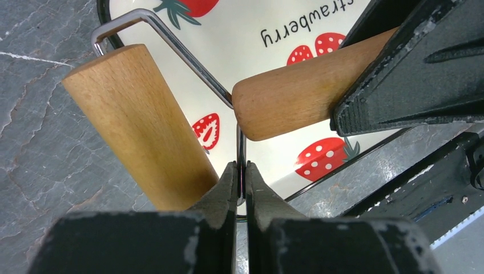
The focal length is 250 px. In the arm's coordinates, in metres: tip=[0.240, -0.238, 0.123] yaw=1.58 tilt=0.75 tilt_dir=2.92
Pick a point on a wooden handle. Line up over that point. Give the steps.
Wooden handle: pixel (116, 87)
Where the gripper would land: (221, 139)
Offset right in the image: about -0.059 m
Offset up in the image: about 0.047 m
Image right, in the arm's axes = (cos(yaw), sin(yaw)) = (cos(1.58), sin(1.58)) = (-0.009, 1.000)
Image up, in the arm's axes = (-sin(yaw), cos(yaw)) = (-1.000, -0.009)
Move = offset right * image right + offset up * image up = -0.059 * (-0.009, 1.000) + 0.047 * (-1.000, -0.009) = (-0.046, -0.059) m
Target = tip + move = (0.240, -0.238) + (-0.046, -0.059) = (0.194, -0.297) m
Length of the move = sqrt((-0.046)^2 + (-0.059)^2) = 0.075 m
Lined up before moving (within 0.02 m)? 0.075 >= 0.02, so no
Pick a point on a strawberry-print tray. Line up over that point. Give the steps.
Strawberry-print tray: pixel (247, 37)
Where the gripper would land: (221, 139)
Offset right in the image: about 0.027 m
Offset up in the image: about 0.101 m
Image right, in the arm's axes = (cos(yaw), sin(yaw)) = (cos(1.58), sin(1.58)) = (-0.009, 1.000)
Image up, in the arm's axes = (-sin(yaw), cos(yaw)) = (-1.000, -0.009)
Move = offset right * image right + offset up * image up = 0.027 * (-0.009, 1.000) + 0.101 * (-1.000, -0.009) = (-0.101, 0.026) m
Target = tip + move = (0.240, -0.238) + (-0.101, 0.026) = (0.139, -0.212) m
Length of the move = sqrt((-0.101)^2 + 0.026^2) = 0.104 m
Lined up before moving (within 0.02 m)? 0.104 >= 0.02, so no
